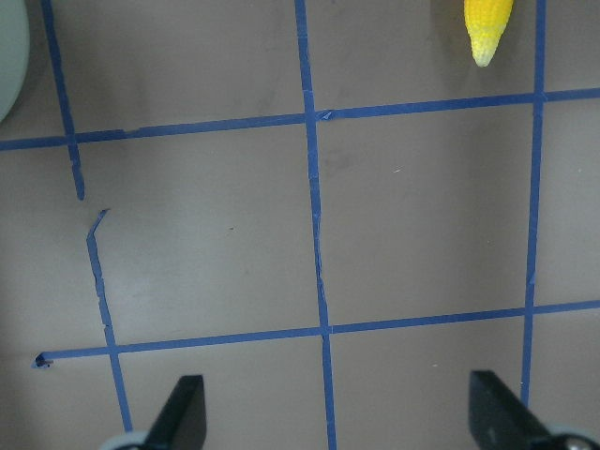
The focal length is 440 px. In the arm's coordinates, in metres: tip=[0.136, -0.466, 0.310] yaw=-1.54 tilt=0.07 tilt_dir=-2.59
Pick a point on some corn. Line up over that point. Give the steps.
Corn: pixel (486, 16)
Spot straight below the gripper: (304, 231)
Gap right in the image: about 0.167 m
Gap up in the image: about 0.203 m
Image right, in the arm's axes = (cos(yaw), sin(yaw)) = (cos(-1.54), sin(-1.54)) = (0.031, -1.000)
Image up, in the arm's axes = (-sin(yaw), cos(yaw)) = (1.000, 0.031)
Move = gap right * image right + gap up * image up = 0.167 * (0.031, -1.000) + 0.203 * (1.000, 0.031) = (0.208, -0.161) m
New position = tip + move = (0.136, -0.466) + (0.208, -0.161) = (0.344, -0.627) m
Length of the move = sqrt(0.208^2 + (-0.161)^2) = 0.263 m
Lined up before the move (within 0.02 m)? 0.263 >= 0.02, so no
